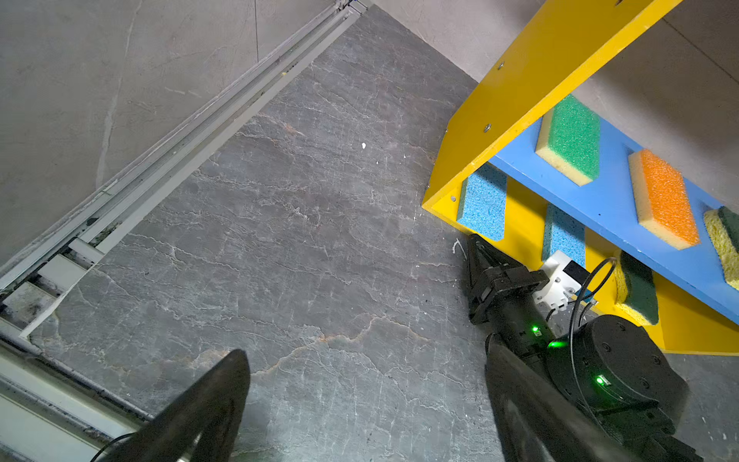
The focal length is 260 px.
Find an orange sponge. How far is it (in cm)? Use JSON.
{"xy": [663, 204], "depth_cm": 32.0}
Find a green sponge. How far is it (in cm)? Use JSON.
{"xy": [568, 146], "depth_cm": 29.7}
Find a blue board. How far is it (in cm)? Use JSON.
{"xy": [599, 204], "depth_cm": 31.2}
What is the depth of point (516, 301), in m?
0.296
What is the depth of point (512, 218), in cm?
44.3
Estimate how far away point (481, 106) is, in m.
0.359
